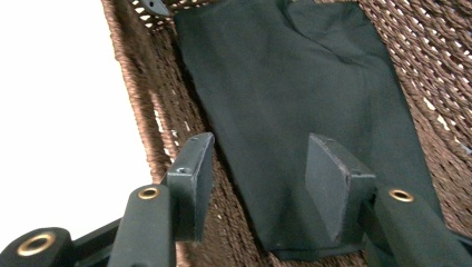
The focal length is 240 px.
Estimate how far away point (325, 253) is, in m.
0.170
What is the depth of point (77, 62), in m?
0.328
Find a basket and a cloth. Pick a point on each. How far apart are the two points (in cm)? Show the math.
Basket: pixel (423, 27), depth ≈ 22.5 cm
Cloth: pixel (288, 65), depth ≈ 22.5 cm
Offset in the image plane ≈ 13.1 cm
Depth offset = 22.5 - 22.5 = 0.0 cm
Distance = √(offset in the image plane² + depth offset²) = √(13.1² + 0.0²) = 13.1 cm
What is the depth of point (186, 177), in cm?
7.0
